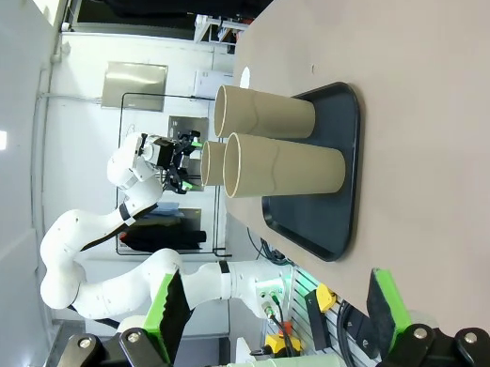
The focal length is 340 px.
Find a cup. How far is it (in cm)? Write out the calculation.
Position in the image: (250, 112)
Edge pixels: (214, 111), (314, 113)
Size in the image = sqrt((314 - 214)^2 + (113 - 111)^2) = 100 px
Actual size: about 16.5 cm
Depth = focal length * actual size / size in the image = 340 * 16.5 / 100 = 56.1 cm
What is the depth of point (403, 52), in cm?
36.2
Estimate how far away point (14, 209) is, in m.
2.92
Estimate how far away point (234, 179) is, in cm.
47.2
